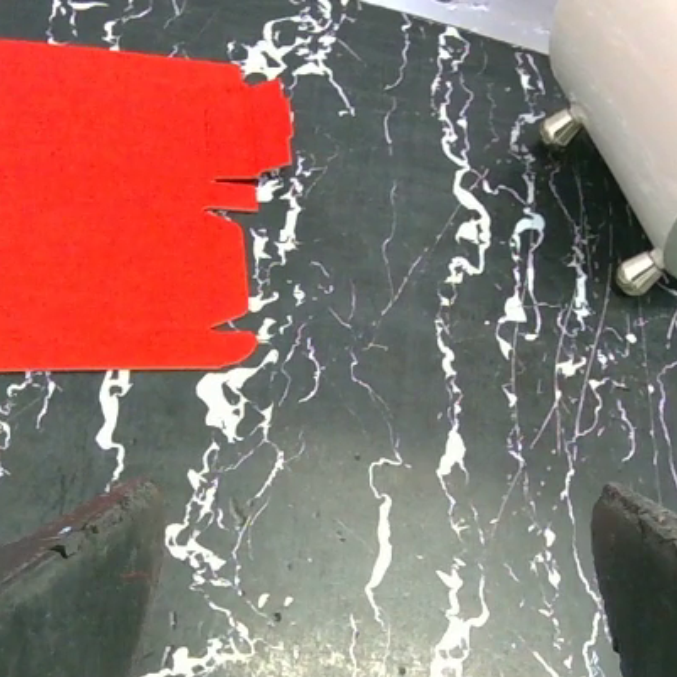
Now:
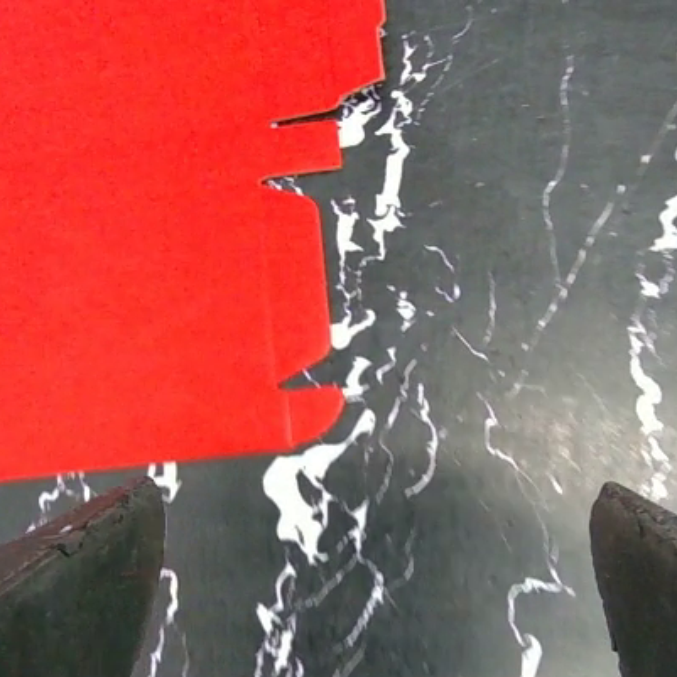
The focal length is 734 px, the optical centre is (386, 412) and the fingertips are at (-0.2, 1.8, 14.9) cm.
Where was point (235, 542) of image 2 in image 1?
[173, 427]
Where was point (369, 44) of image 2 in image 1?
[282, 147]
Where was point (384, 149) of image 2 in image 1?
[285, 206]
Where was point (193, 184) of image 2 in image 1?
[154, 203]
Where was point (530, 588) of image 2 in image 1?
[382, 463]
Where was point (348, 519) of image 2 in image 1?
[258, 415]
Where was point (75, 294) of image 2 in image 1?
[56, 254]
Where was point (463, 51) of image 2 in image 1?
[333, 166]
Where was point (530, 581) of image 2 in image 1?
[383, 459]
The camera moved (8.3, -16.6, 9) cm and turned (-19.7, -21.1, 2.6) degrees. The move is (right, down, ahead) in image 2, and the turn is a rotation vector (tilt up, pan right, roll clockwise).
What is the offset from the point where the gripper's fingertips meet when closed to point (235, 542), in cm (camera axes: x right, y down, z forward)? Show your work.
Match in image 1: (173, 427)
Lens distortion: small
Without the rotation = (173, 427) rotated by (19.7, 21.1, -2.6) degrees = (443, 171)
Parallax in y = 171 - 542 = -371 px
Pixels from centre = 171 - 412 = -241 px
Depth = (focal length · move down - pixels from centre · move ahead) / parallax = (734 · (-16.6) - (-241) · 9) / (-371) = (-12184.4 - (-2169)) / (-371) = -10015.4 / (-371) = 27.0 cm
Right of the camera = (x - centre x) · depth / focal length = (235 - 386) · 27.0 / 734 = -5.6 cm
Down from the camera = (y - centre y) · depth / focal length = (542 - 412) · 27.0 / 734 = 4.8 cm
From the fingertips = (right, down, depth) - fingertips = (-5.6, 4.8, 27.0) - (-0.2, 1.8, 14.9) = (-5.4, 3.0, 12.1) cm
Between the fingers? no
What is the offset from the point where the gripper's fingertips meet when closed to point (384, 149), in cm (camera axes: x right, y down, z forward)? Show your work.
Match in image 1: (285, 206)
Lens distortion: small
Without the rotation = (285, 206) rotated by (19.7, 21.1, -2.6) degrees = (551, -119)
Parallax in y = -119 - 149 = -268 px
Pixels from centre = -119 - 412 = -531 px
Depth = (focal length · move down - pixels from centre · move ahead) / parallax = (734 · (-16.6) - (-531) · 9) / (-268) = (-12184.4 - (-4779)) / (-268) = -7405.4 / (-268) = 27.6 cm
Right of the camera = (x - centre x) · depth / focal length = (384 - 386) · 27.6 / 734 = -0.1 cm
Down from the camera = (y - centre y) · depth / focal length = (149 - 412) · 27.6 / 734 = -9.9 cm
From the fingertips = (right, down, depth) - fingertips = (-0.1, -9.9, 27.6) - (-0.2, 1.8, 14.9) = (0.1, -11.7, 12.7) cm
Between the fingers? no
